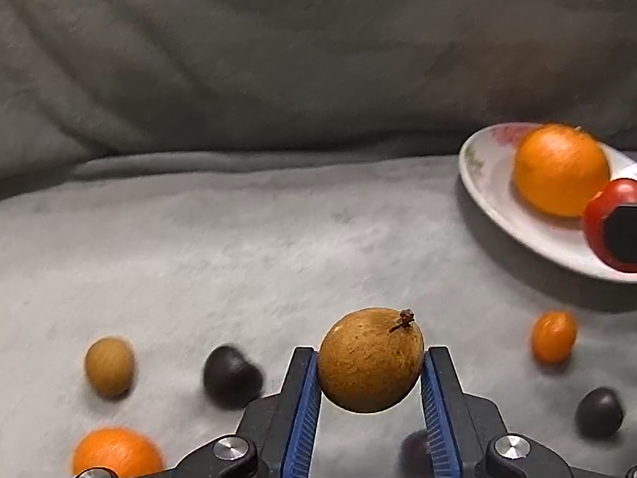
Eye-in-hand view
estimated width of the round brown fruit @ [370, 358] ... 2.6 cm
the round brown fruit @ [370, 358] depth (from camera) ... 10.6 cm
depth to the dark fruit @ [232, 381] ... 18.0 cm
